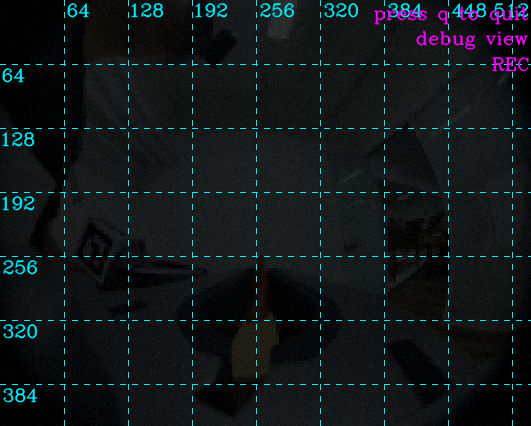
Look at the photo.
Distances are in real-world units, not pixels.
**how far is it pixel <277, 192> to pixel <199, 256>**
approx. 1.0 metres

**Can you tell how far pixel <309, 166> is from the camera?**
approx. 1.5 metres

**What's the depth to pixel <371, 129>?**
approx. 1.4 metres

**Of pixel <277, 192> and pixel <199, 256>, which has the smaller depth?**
pixel <199, 256>

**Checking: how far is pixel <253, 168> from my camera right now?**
approx. 1.4 metres

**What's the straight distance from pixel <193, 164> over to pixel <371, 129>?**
approx. 2.6 metres

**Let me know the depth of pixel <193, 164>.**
approx. 1.3 metres

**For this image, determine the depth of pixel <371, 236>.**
approx. 1.3 metres

